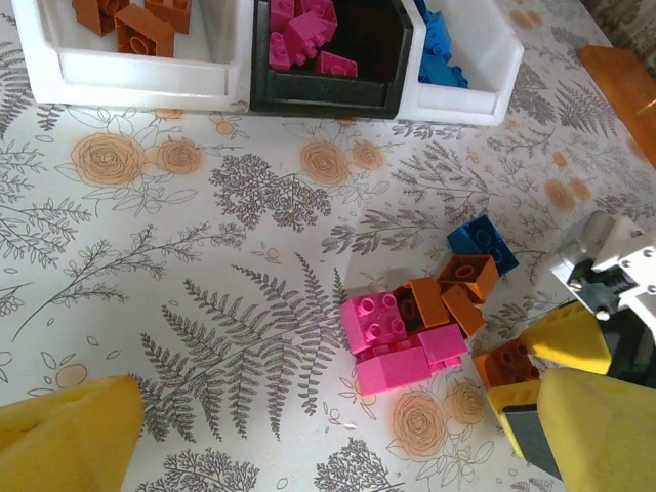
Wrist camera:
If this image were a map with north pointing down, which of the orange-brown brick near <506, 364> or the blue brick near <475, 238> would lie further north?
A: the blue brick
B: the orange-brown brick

B

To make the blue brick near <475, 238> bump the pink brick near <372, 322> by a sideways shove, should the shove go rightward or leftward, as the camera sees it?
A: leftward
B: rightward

A

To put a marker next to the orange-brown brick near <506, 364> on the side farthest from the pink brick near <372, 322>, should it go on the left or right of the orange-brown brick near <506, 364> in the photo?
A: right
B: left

A

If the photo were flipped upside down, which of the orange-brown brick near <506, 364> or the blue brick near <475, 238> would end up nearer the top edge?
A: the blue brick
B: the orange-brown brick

B

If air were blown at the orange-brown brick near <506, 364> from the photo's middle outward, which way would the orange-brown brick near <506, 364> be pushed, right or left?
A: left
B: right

B

